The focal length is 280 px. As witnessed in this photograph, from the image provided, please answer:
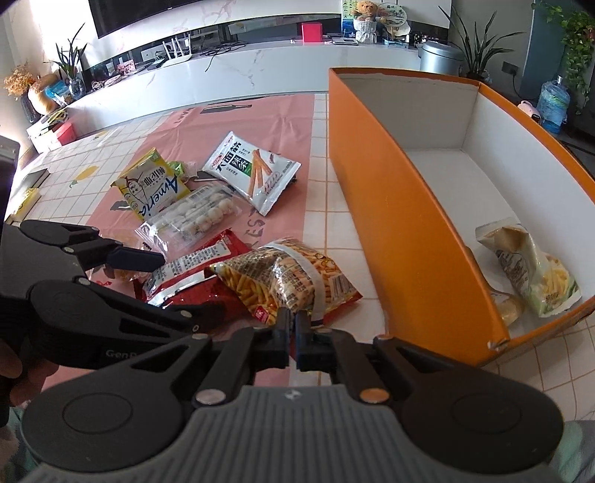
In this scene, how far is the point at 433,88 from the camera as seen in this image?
27.0cm

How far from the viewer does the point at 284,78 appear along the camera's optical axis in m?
1.421

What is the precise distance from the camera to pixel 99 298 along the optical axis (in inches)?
4.35

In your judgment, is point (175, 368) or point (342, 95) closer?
point (175, 368)

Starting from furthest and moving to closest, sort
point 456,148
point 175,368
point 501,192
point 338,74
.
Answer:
point 456,148 → point 501,192 → point 338,74 → point 175,368

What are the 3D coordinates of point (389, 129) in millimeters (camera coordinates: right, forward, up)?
(118, 314, 150)

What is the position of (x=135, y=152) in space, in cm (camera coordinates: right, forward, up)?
(-27.0, 39.7, 16.4)

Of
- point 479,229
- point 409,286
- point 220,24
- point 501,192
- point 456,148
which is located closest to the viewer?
point 409,286

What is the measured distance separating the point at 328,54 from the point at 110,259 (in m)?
1.610

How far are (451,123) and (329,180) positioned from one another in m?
0.198

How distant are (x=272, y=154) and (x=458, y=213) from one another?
214 millimetres

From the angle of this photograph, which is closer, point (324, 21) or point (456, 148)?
point (456, 148)

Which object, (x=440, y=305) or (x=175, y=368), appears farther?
(x=440, y=305)

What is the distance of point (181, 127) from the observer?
0.425m

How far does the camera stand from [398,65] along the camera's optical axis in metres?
1.306

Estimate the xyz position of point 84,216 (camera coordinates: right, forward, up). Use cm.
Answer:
(-29.8, 30.9, 4.7)

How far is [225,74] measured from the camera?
1.379 m

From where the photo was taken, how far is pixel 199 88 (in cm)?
144.0

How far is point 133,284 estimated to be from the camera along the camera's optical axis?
0.219 metres

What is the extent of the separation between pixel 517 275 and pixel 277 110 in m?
0.420

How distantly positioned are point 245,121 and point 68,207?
0.323 m

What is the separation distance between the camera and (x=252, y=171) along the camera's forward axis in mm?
292

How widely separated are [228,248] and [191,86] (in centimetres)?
166.3
